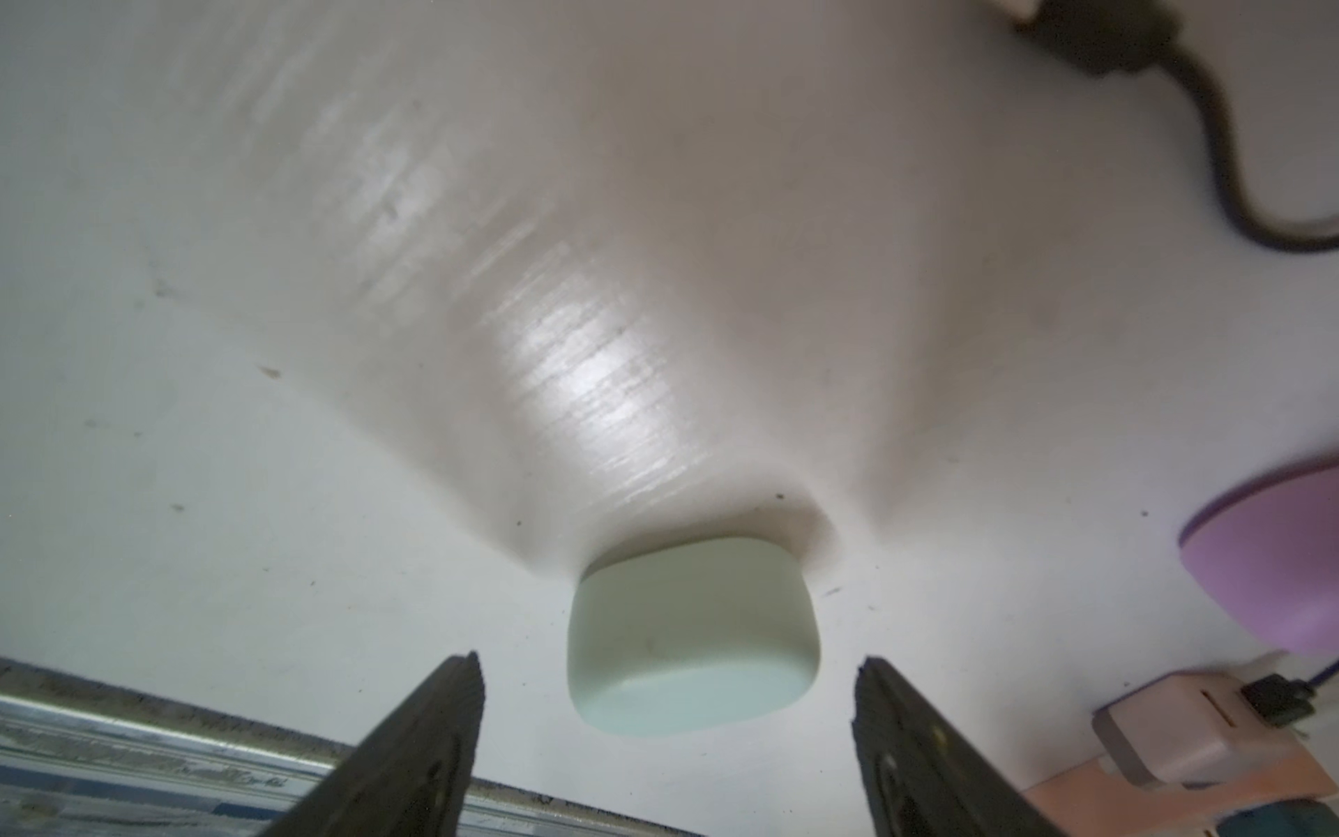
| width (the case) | 2 in. |
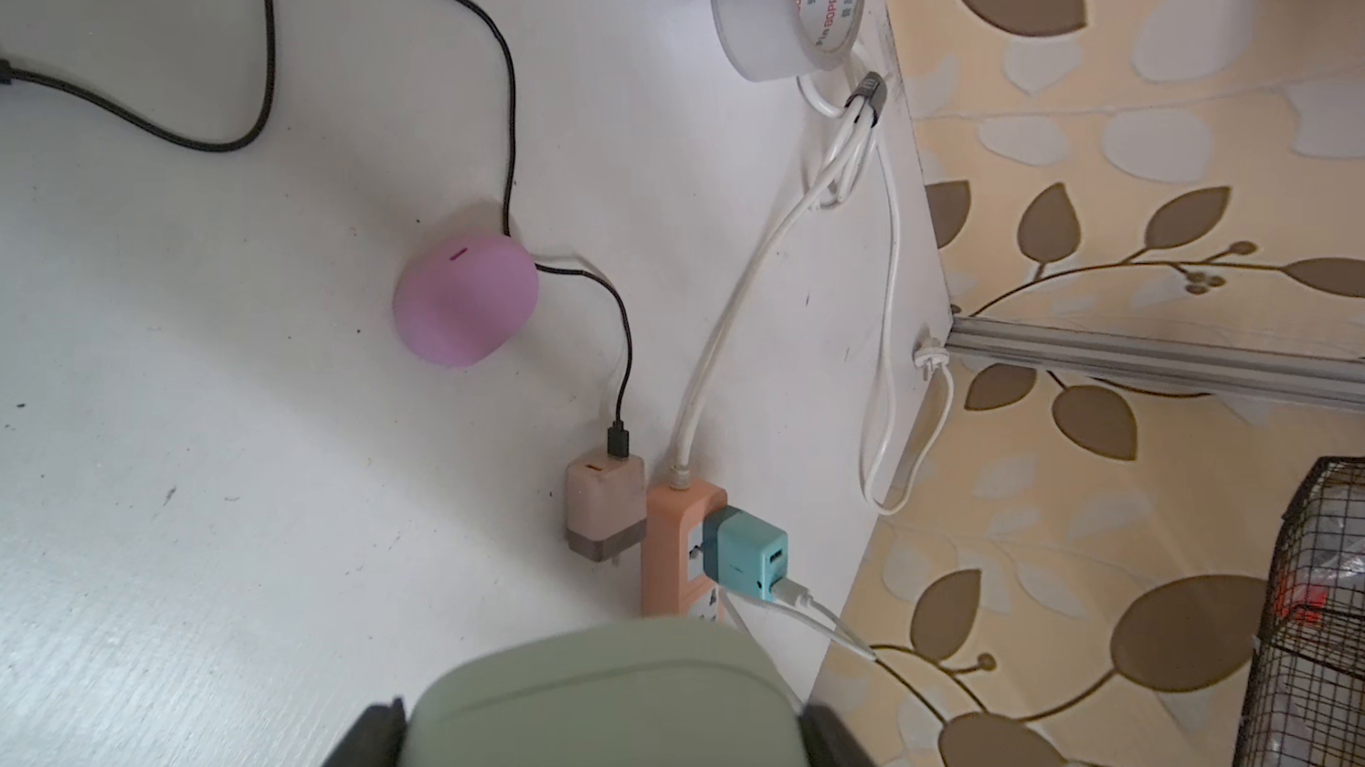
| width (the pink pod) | 2 in. |
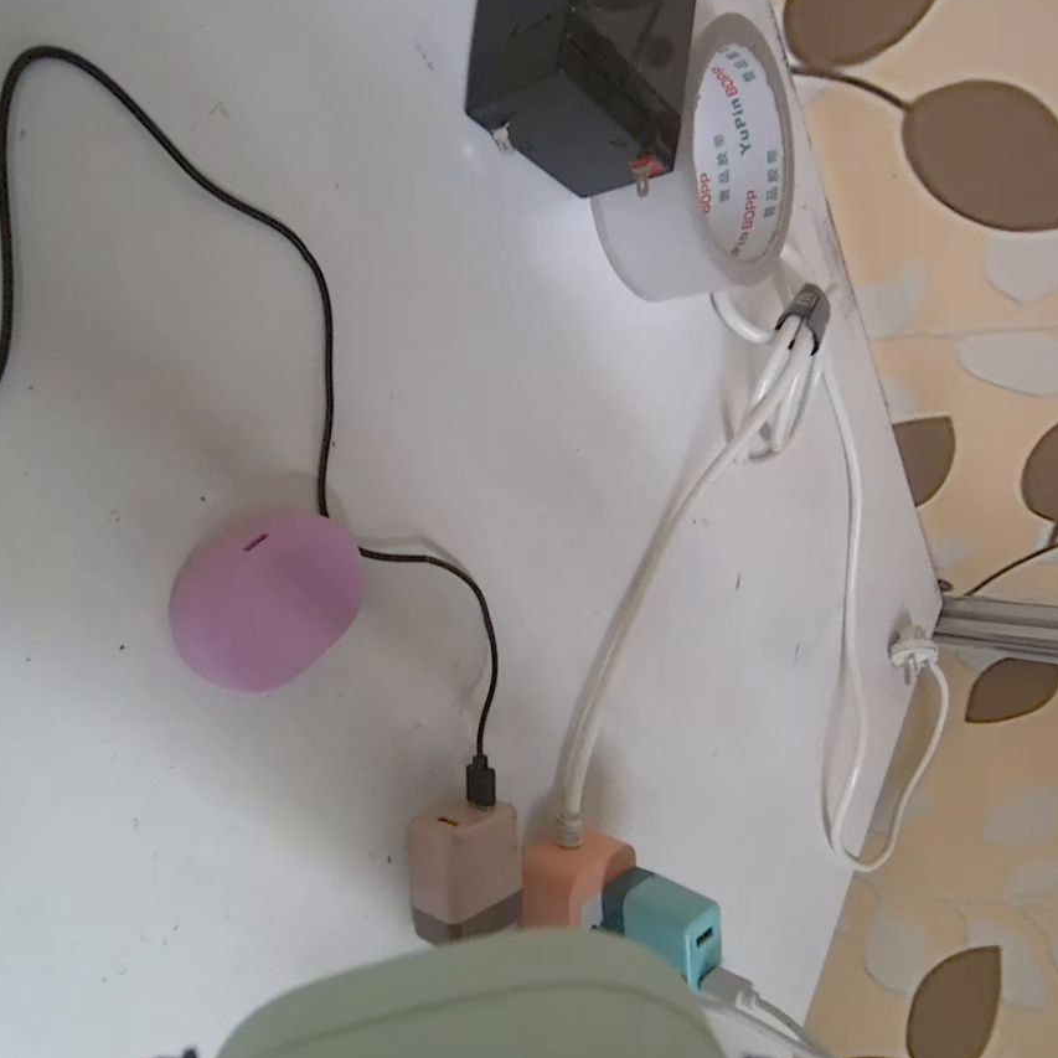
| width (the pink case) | 2 in. |
